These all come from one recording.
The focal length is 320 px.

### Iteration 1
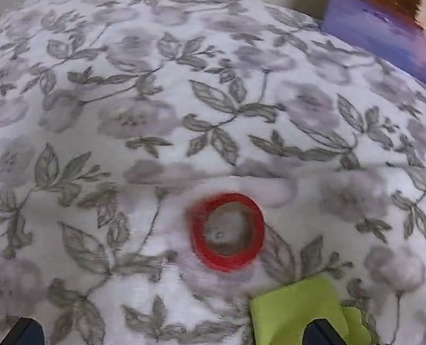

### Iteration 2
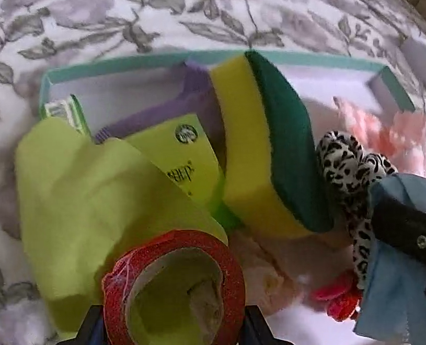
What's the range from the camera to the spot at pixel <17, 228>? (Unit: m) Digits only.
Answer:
0.165
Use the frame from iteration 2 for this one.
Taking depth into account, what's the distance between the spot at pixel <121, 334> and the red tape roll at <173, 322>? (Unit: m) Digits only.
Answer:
0.033
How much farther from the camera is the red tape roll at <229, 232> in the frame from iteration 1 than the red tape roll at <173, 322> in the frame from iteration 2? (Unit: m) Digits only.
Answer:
0.117
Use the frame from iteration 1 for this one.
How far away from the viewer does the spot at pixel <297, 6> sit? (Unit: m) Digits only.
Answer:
0.451
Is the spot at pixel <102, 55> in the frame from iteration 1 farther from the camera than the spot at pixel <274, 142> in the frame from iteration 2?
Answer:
Yep.
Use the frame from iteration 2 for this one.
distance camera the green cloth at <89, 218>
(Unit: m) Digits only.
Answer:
0.112
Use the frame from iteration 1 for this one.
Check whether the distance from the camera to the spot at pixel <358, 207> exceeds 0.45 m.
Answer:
Nope.
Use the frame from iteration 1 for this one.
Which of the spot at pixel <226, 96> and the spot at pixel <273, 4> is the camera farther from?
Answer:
spot at pixel <273, 4>
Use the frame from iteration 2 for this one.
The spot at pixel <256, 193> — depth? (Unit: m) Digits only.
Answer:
0.133
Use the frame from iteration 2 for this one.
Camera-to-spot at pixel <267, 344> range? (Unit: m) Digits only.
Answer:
0.085
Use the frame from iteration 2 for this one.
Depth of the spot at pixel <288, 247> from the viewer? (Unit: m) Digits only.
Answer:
0.183
